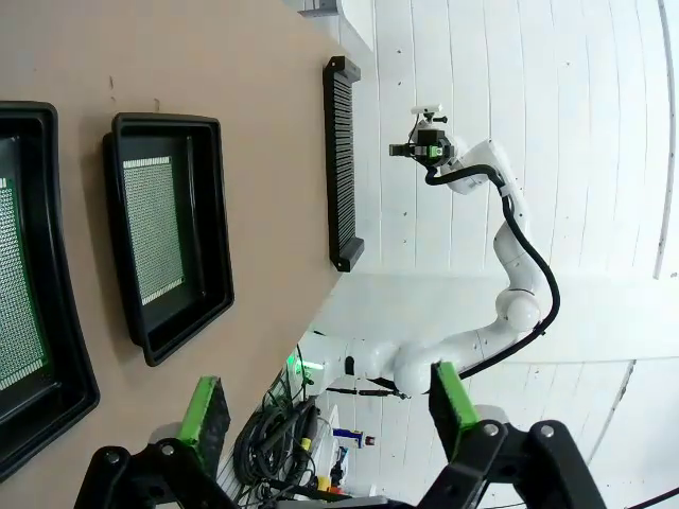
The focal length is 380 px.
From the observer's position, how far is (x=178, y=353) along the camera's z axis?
33.8 centimetres

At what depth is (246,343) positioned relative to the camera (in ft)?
1.581

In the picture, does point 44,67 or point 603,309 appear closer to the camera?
point 44,67

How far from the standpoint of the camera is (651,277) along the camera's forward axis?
171.0 cm

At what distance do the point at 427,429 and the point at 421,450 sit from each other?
0.650 ft

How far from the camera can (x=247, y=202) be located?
1.532 ft

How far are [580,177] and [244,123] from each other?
191.0cm

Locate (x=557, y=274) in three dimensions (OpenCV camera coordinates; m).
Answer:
(1.208, 0.081, 1.872)

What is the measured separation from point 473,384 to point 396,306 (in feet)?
2.297

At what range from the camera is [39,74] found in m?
0.164

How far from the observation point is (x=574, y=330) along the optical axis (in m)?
1.867

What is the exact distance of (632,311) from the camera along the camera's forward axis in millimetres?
1740

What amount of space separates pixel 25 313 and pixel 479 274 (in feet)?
6.692

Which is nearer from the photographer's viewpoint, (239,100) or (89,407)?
(89,407)

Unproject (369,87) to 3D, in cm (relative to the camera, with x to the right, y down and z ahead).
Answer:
(16.5, -89.0, 184.7)

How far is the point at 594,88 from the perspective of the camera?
1.563 meters

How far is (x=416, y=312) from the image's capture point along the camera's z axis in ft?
6.945

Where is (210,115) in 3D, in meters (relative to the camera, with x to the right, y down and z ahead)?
(-0.133, -0.150, 0.366)

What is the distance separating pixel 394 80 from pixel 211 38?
1671 millimetres

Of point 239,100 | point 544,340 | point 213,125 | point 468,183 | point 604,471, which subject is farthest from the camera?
point 604,471

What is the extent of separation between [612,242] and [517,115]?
2.903 feet

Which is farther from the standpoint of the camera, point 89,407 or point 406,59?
point 406,59

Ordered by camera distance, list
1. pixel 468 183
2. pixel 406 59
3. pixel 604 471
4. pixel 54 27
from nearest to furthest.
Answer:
pixel 54 27 → pixel 468 183 → pixel 406 59 → pixel 604 471
